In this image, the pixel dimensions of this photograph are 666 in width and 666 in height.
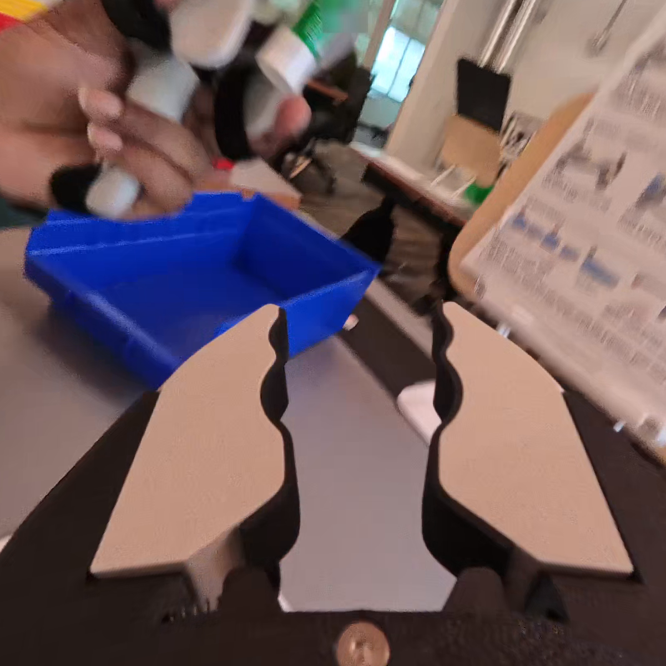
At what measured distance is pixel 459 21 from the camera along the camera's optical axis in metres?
4.664

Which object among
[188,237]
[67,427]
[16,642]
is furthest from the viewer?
[188,237]

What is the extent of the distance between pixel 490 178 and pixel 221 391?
2226 mm

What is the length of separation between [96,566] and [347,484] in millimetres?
344

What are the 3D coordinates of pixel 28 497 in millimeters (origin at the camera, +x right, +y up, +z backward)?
(-187, -102, -290)

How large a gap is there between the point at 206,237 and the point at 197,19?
409 mm

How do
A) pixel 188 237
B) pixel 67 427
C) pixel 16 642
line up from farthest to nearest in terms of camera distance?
pixel 188 237 → pixel 67 427 → pixel 16 642

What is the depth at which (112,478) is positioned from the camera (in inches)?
3.02

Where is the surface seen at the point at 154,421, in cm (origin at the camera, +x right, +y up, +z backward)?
(-3.4, -1.7, -8.8)

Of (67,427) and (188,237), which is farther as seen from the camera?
(188,237)

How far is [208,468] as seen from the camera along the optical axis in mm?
77

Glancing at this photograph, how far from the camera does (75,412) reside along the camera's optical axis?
1.158 feet

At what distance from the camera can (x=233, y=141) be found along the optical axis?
231 mm

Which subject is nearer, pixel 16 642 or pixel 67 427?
pixel 16 642

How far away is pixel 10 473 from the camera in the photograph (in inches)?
11.75

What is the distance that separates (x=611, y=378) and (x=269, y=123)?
0.335m

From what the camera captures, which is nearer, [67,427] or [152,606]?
[152,606]

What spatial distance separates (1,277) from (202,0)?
0.381 meters

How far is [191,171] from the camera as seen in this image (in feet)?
0.741

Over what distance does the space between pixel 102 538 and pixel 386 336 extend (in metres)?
0.589

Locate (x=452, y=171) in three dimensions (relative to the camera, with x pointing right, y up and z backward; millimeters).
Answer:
(623, 825, -2257)

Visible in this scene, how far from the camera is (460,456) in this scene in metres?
0.076

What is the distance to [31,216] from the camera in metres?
0.251
